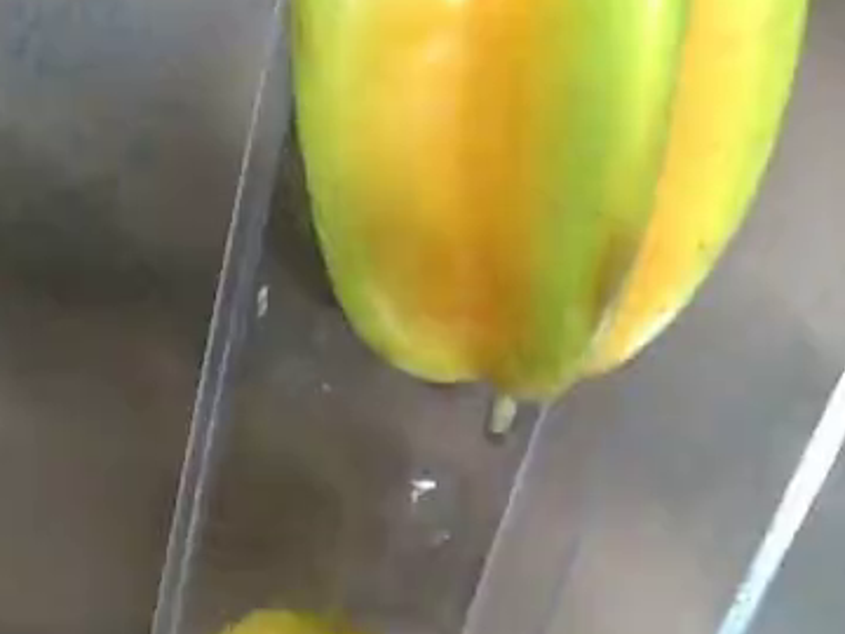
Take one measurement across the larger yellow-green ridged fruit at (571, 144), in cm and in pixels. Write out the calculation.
Real size ≈ 6.8 cm
Edge pixels: (299, 144), (775, 144)
Size in pixels = 775 − 299 = 476 px
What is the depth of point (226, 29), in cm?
15.3
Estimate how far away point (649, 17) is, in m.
0.097
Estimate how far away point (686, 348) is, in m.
0.196
